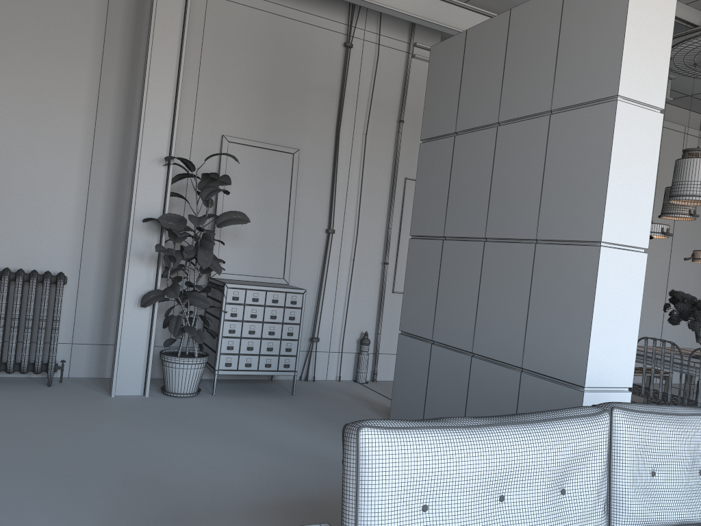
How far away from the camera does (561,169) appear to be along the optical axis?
12.2ft

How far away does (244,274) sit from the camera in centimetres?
608

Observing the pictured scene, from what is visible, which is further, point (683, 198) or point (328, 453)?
point (683, 198)

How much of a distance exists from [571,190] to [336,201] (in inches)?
132

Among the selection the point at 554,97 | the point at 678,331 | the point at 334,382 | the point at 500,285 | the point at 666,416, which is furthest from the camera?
the point at 678,331

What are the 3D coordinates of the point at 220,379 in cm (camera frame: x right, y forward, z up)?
(-132, 615, -118)

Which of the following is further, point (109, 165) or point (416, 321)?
point (109, 165)

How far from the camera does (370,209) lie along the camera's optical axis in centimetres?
682

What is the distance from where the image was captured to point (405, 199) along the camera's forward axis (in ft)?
23.0

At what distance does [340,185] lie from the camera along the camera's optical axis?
6.64 meters

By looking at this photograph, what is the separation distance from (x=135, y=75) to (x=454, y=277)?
3.52 m

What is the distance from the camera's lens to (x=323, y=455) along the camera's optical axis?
4.19 m

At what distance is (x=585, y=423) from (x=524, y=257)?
197 cm

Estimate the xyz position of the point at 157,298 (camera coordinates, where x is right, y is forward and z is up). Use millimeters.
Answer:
(-1612, 5078, -301)

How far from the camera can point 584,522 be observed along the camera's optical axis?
6.57ft

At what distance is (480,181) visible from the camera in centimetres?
440

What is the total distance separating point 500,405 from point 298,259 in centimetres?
307

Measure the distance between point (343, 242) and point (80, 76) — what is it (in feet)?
9.94

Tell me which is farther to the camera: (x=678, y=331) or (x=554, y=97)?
(x=678, y=331)

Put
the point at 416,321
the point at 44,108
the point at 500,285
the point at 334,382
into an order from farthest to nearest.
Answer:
the point at 334,382 → the point at 44,108 → the point at 416,321 → the point at 500,285

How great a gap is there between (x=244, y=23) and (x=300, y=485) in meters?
4.53

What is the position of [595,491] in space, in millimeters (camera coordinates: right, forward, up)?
(825, 2040, -767)

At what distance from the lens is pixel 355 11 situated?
660cm
